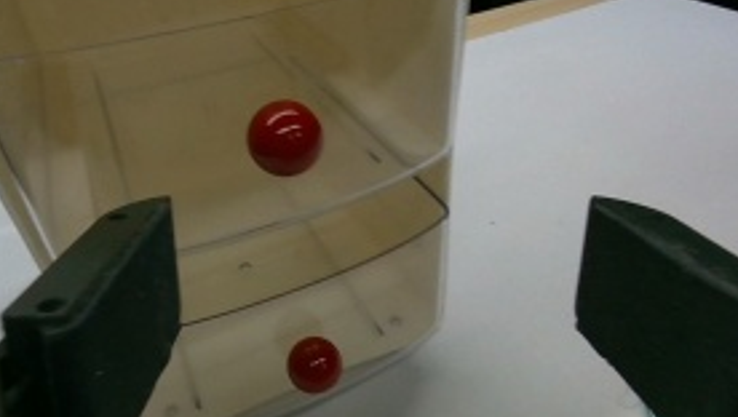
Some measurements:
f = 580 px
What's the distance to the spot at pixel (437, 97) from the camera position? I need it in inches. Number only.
7.1
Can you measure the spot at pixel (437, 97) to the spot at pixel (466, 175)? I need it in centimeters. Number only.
18.0
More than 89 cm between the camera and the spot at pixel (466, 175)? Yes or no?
no
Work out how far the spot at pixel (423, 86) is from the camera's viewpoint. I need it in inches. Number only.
7.4
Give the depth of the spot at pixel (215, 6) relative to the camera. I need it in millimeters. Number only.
268
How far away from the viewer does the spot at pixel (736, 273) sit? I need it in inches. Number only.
2.9
